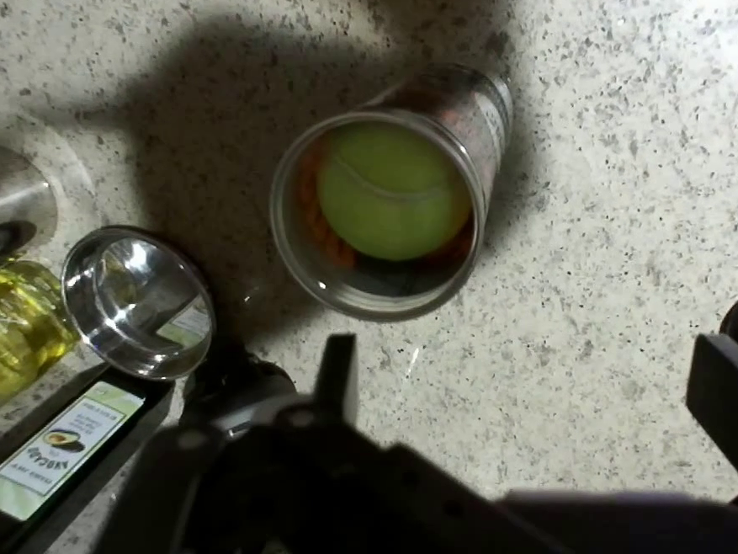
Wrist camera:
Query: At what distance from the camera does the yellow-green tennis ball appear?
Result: 0.228 m
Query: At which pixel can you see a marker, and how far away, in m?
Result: no marker in this image
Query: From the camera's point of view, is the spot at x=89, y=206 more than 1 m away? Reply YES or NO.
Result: NO
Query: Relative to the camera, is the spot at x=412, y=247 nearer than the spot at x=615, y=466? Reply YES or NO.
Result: YES
